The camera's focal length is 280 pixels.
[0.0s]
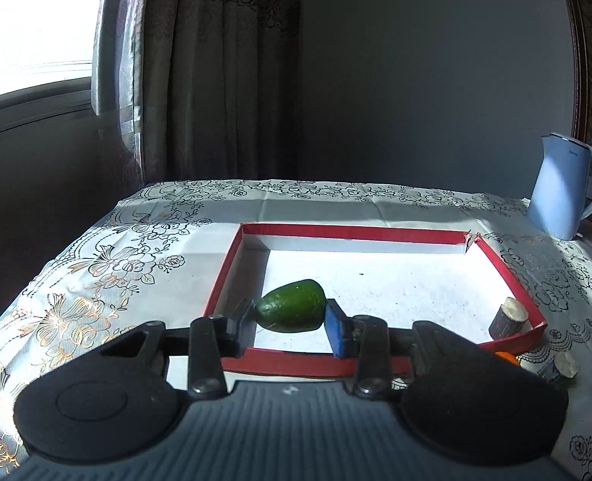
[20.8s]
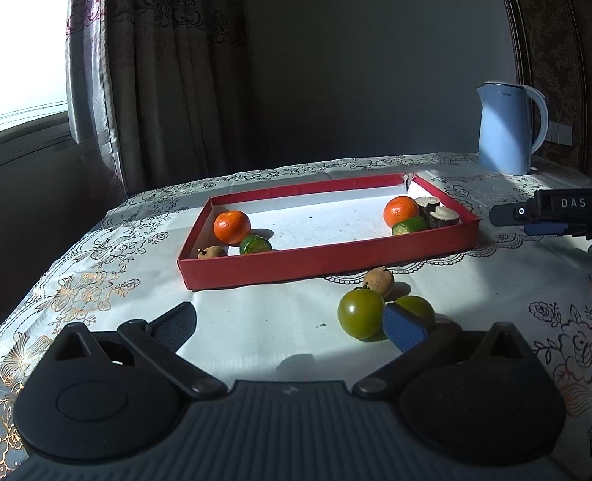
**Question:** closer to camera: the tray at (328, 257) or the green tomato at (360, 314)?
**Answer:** The green tomato.

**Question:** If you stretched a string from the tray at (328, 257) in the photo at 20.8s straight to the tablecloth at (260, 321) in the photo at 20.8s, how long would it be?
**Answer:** Around 8.3cm.

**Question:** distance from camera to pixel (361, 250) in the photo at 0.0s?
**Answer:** Around 34.6cm.

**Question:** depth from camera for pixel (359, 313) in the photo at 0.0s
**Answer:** Around 25.5cm.

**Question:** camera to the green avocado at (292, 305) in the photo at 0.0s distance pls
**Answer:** Around 12.8cm.

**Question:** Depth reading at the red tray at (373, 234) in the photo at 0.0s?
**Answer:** Around 34.5cm.

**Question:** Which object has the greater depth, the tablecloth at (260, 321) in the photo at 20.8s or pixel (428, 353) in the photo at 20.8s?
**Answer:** The tablecloth at (260, 321) in the photo at 20.8s.

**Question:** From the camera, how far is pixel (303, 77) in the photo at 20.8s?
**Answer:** Around 122.0cm.

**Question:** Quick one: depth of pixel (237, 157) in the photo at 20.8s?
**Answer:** Around 119.4cm.

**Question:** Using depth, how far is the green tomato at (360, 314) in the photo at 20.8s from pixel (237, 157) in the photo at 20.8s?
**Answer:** Around 113.5cm.

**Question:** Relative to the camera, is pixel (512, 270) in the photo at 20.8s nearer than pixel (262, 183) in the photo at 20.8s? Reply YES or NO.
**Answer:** YES.

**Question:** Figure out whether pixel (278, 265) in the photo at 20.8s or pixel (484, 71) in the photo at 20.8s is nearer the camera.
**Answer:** Pixel (278, 265) in the photo at 20.8s.

